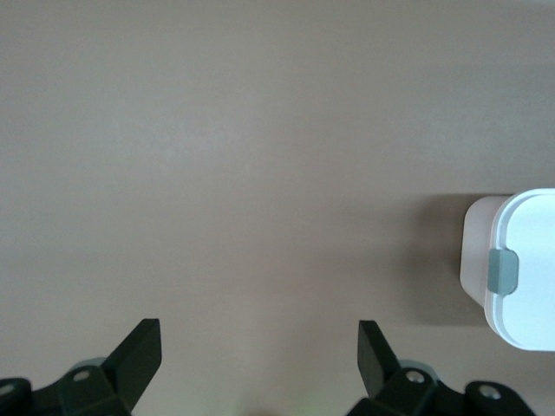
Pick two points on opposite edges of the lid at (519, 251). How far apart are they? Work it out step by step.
True size ≈ 23.3 cm
Opposite edges: (519, 194), (519, 347)
Size in pixels = 347 - 194 = 153 px
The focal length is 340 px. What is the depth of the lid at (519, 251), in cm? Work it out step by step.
Distance = focal length × true size / size in pixels = 340 × 23.3 / 153 = 51.8 cm
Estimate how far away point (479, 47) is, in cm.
59.6
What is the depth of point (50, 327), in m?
0.68
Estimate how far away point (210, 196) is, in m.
0.64
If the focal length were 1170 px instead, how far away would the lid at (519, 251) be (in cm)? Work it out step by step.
Distance = focal length × true size / size in pixels = 1170 × 23.3 / 153 = 178.2 cm
